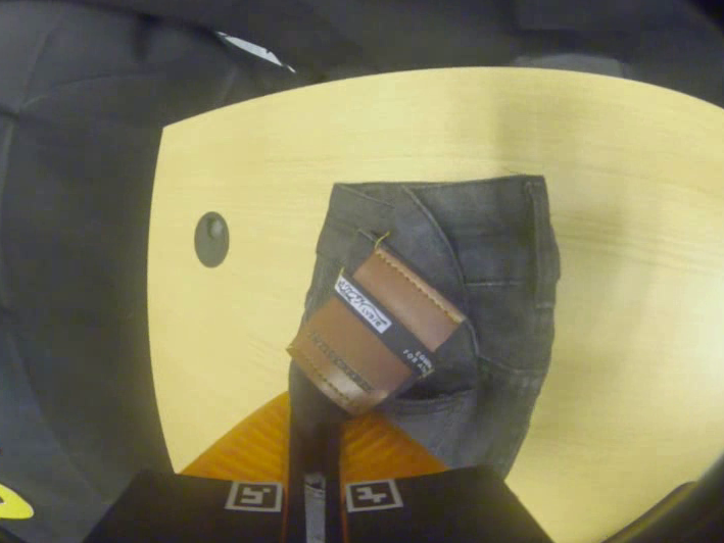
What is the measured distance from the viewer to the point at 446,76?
0.527 ft

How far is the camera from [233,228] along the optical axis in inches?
9.61

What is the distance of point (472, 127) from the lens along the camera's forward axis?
6.26 inches

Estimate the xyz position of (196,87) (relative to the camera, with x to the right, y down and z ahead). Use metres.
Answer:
(-0.299, -0.396, 0.466)

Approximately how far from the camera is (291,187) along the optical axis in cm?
21.2

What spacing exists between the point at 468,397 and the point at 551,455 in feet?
0.247

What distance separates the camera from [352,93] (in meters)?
0.187

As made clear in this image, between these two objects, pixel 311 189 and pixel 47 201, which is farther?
pixel 47 201

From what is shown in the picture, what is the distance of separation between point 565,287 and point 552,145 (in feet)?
0.271

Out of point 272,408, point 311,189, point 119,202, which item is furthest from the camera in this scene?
point 119,202

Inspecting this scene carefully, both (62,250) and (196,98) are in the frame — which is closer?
(62,250)

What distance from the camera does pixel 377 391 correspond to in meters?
0.117

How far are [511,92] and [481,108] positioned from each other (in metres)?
0.023

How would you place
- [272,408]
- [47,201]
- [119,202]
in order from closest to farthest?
1. [272,408]
2. [47,201]
3. [119,202]

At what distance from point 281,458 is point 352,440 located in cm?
2.6

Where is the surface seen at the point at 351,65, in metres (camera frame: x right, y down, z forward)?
(-0.004, -0.501, 0.577)

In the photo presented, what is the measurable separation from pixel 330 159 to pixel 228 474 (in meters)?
0.194

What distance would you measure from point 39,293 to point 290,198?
0.438 meters

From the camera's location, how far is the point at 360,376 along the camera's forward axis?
0.394ft

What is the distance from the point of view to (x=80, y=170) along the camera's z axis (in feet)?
1.075

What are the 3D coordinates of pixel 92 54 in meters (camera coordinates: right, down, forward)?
(-0.394, -0.380, 0.255)

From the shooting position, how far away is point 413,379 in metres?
0.115

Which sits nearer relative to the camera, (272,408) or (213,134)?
(272,408)
